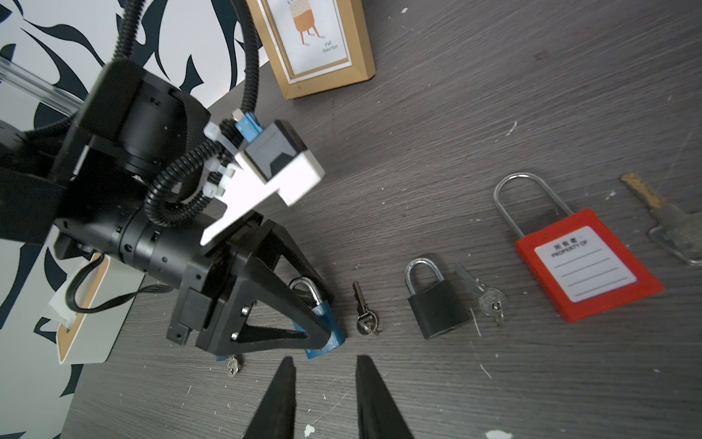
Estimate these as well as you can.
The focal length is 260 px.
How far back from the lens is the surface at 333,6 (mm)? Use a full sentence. In camera coordinates, the surface at 333,6 has a depth of 274 mm.
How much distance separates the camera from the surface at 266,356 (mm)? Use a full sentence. Measured from the camera, the surface at 266,356 is 253 mm away.
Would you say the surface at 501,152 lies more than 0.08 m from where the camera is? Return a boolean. true
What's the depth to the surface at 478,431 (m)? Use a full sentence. The surface at 478,431 appears at a camera distance of 0.158 m.
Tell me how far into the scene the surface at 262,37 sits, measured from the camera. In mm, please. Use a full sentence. Measured from the camera, the surface at 262,37 is 328 mm away.
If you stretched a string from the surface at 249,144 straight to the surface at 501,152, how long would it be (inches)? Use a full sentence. Going straight from the surface at 249,144 to the surface at 501,152 covers 7.2 in.
